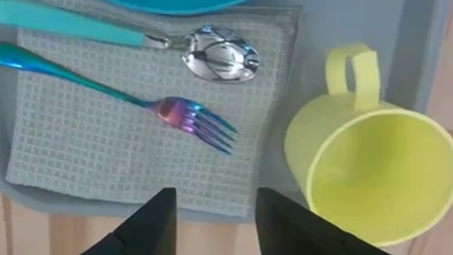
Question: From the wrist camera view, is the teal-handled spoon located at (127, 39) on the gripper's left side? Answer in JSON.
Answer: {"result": true}

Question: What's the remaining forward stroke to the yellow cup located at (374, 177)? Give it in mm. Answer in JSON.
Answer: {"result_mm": 119}

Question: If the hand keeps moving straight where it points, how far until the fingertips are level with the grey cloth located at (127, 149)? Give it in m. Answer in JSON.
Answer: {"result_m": 0.167}

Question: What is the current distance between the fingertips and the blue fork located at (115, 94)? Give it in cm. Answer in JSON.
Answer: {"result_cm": 18.4}

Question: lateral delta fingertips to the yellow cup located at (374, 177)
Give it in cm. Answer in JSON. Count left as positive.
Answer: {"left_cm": -11.9}

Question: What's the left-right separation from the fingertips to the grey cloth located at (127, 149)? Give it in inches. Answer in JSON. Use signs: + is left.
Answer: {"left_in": 2.2}

